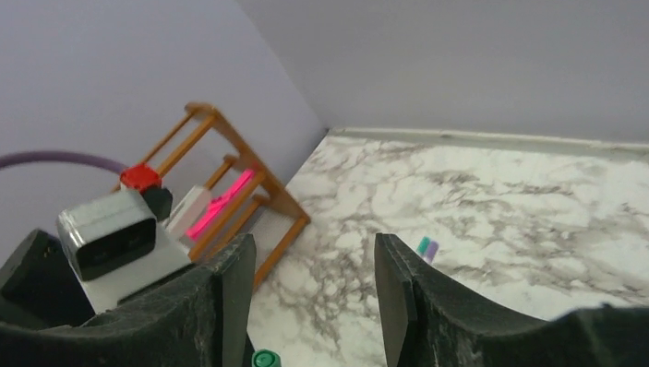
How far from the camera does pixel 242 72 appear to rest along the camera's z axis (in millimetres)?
883

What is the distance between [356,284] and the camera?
0.641 m

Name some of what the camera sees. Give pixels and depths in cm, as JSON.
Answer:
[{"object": "pale purple cap", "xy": [429, 248], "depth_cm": 61.4}]

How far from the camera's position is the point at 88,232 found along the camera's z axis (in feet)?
0.637

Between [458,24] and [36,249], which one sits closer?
[36,249]

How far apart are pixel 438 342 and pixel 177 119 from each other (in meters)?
0.815

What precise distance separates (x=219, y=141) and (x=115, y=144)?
205 millimetres

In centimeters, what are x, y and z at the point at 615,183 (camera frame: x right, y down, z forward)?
(39.9, 0.1, 53.4)

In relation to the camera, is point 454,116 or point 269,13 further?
point 269,13

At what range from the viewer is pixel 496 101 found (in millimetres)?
664

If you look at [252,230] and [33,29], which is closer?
[33,29]

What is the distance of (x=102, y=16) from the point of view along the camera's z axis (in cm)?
69.4

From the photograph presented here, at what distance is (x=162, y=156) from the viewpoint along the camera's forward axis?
2.401 ft

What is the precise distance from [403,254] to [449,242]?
0.523m

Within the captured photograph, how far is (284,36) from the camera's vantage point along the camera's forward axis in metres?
0.854

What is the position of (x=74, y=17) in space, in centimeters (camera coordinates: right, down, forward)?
(-41.2, -27.4, 66.8)

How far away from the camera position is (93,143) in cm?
70.9

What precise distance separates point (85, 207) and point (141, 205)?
0.084ft
